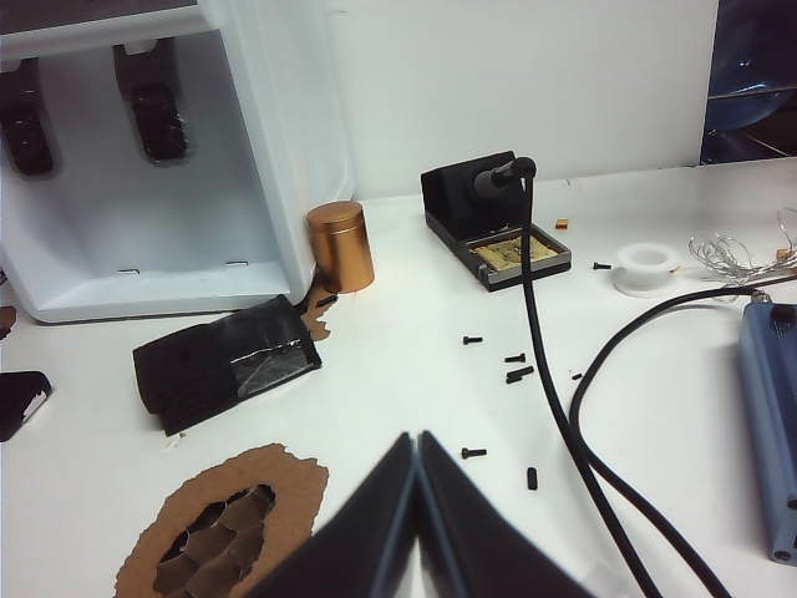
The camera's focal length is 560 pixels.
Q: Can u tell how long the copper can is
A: about 2.9 inches
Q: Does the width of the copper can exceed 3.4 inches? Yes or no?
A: no
